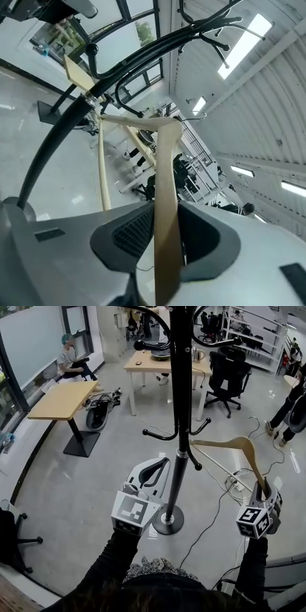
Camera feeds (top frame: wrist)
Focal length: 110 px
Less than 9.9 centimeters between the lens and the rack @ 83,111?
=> No.
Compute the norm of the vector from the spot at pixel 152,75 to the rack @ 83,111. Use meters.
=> 3.838 meters or so.
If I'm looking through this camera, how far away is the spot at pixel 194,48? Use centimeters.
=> The depth is 161.8 centimeters.
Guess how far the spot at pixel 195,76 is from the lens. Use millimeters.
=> Approximately 2342 millimeters.
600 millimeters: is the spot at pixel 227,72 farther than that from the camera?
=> Yes.
